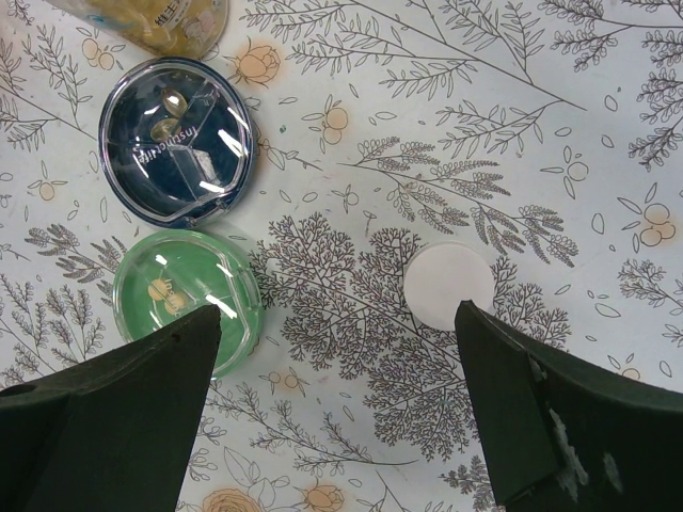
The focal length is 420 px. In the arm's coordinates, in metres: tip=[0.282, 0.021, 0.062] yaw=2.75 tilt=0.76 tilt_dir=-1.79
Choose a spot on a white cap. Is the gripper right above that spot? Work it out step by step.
White cap: pixel (446, 274)
Where the gripper would land: (356, 287)
Gap right in the picture ≈ 0.041 m
Gap up in the picture ≈ 0.009 m
Picture right, in the arm's axes = (cos(yaw), sin(yaw)) = (cos(2.75), sin(2.75)) = (-0.924, 0.382)
Picture up, in the arm's axes = (-sin(yaw), cos(yaw)) = (-0.382, -0.924)
Move = gap right × picture right + gap up × picture up = 0.041 × (-0.924, 0.382) + 0.009 × (-0.382, -0.924) = (-0.041, 0.007) m
New position = tip + move = (0.282, 0.021) + (-0.041, 0.007) = (0.241, 0.028) m
Length of the move = √((-0.041)² + 0.007²) = 0.042 m
Lined up (within 0.02 m)? 0.042 ≥ 0.02, so no
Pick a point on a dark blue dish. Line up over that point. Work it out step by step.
Dark blue dish: pixel (176, 178)
Where the gripper would land: (356, 287)
Gap right in the picture ≈ -0.082 m
Gap up in the picture ≈ 0.052 m
Picture right, in the arm's axes = (cos(yaw), sin(yaw)) = (cos(2.75), sin(2.75)) = (-0.924, 0.382)
Picture up, in the arm's axes = (-sin(yaw), cos(yaw)) = (-0.382, -0.924)
Move = gap right × picture right + gap up × picture up = -0.082 × (-0.924, 0.382) + 0.052 × (-0.382, -0.924) = (0.056, -0.079) m
New position = tip + move = (0.282, 0.021) + (0.056, -0.079) = (0.338, -0.058) m
Length of the move = √(0.056² + (-0.079)²) = 0.097 m
Lined up to begin with (within 0.02 m)? 0.097 ≥ 0.02, so no
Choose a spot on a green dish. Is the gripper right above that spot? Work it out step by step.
Green dish: pixel (176, 271)
Where the gripper would land: (356, 287)
Gap right in the picture ≈ -0.087 m
Gap up in the picture ≈ 0.007 m
Picture right, in the arm's axes = (cos(yaw), sin(yaw)) = (cos(2.75), sin(2.75)) = (-0.924, 0.382)
Picture up, in the arm's axes = (-sin(yaw), cos(yaw)) = (-0.382, -0.924)
Move = gap right × picture right + gap up × picture up = -0.087 × (-0.924, 0.382) + 0.007 × (-0.382, -0.924) = (0.078, -0.040) m
New position = tip + move = (0.282, 0.021) + (0.078, -0.040) = (0.360, -0.019) m
Length of the move = √(0.078² + (-0.040)²) = 0.088 m
Lined up (within 0.02 m)? 0.088 ≥ 0.02, so no
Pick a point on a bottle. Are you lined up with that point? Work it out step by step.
Bottle: pixel (169, 27)
Where the gripper would land: (356, 287)
Gap right in the picture ≈ -0.071 m
Gap up in the picture ≈ 0.108 m
Picture right, in the arm's axes = (cos(yaw), sin(yaw)) = (cos(2.75), sin(2.75)) = (-0.924, 0.382)
Picture up, in the arm's axes = (-sin(yaw), cos(yaw)) = (-0.382, -0.924)
Move = gap right × picture right + gap up × picture up = -0.071 × (-0.924, 0.382) + 0.108 × (-0.382, -0.924) = (0.024, -0.127) m
New position = tip + move = (0.282, 0.021) + (0.024, -0.127) = (0.306, -0.106) m
Length of the move = √(0.024² + (-0.127)²) = 0.129 m
Lined up (within 0.02 m)? 0.129 ≥ 0.02, so no
